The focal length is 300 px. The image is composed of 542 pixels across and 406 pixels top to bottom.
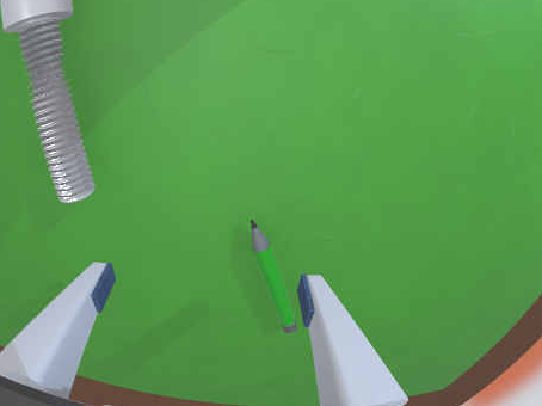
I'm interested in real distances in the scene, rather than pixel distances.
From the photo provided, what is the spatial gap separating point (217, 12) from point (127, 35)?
1.57 inches

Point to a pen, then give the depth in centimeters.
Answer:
(272, 278), 16.5 centimeters

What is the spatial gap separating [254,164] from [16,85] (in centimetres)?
13.0

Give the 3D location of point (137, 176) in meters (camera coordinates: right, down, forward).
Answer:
(-0.065, -0.013, 0.135)

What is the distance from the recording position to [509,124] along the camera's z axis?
0.468 ft

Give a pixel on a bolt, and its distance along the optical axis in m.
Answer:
(55,114), 0.095 m

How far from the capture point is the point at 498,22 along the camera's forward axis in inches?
4.34

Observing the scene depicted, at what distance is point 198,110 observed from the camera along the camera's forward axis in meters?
0.123

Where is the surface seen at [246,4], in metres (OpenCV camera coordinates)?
(-0.007, -0.081, 0.102)

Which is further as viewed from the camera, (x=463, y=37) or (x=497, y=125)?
(x=497, y=125)

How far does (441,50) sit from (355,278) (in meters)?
0.146

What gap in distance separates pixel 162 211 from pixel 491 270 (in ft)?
0.890

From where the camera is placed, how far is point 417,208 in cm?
16.5

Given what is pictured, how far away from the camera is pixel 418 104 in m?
0.132

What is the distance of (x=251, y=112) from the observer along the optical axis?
127 mm

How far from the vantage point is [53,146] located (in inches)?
3.86

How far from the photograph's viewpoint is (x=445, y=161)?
0.495 ft
